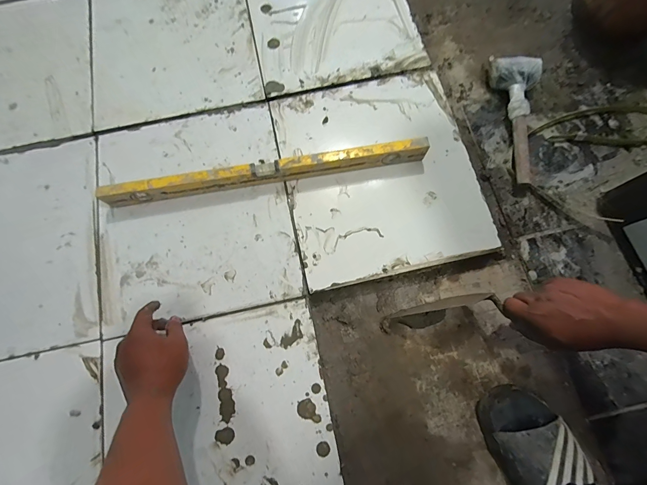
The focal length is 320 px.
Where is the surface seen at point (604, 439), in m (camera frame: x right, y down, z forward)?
(0.438, 0.307, 0.495)

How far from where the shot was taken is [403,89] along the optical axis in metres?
0.651

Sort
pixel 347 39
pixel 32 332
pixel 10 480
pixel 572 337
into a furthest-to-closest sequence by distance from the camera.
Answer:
pixel 347 39 → pixel 32 332 → pixel 10 480 → pixel 572 337

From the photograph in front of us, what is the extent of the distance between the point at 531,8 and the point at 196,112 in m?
0.792

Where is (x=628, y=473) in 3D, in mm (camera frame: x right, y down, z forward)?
(459, 347, 477)

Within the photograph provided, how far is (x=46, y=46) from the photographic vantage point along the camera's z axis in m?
0.713

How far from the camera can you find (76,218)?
604 millimetres

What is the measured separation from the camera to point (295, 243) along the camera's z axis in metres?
0.570

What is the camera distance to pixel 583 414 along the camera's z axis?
0.508m

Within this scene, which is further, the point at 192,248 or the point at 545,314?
the point at 192,248

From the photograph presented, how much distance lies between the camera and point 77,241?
590 millimetres

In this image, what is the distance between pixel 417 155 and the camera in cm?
58.0

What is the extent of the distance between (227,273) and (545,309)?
48.7 centimetres

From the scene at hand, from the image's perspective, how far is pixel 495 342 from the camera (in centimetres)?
54.9

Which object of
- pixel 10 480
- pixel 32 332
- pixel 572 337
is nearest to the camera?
pixel 572 337

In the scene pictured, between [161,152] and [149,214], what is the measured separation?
0.427 feet

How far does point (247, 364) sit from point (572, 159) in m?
0.724

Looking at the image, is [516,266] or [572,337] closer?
[572,337]

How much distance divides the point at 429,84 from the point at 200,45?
0.502m

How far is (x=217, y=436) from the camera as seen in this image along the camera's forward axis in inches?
19.06

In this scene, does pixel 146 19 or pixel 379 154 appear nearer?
pixel 379 154

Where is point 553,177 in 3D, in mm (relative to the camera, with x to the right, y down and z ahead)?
(450, -128, 623)

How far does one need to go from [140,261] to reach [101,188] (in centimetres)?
14.2
